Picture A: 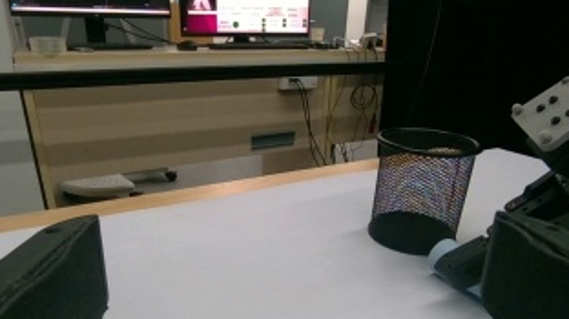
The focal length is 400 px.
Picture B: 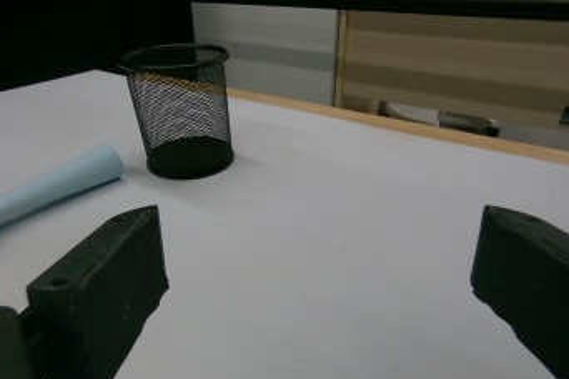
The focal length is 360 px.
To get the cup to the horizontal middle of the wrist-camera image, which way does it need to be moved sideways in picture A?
Left

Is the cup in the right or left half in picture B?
Left

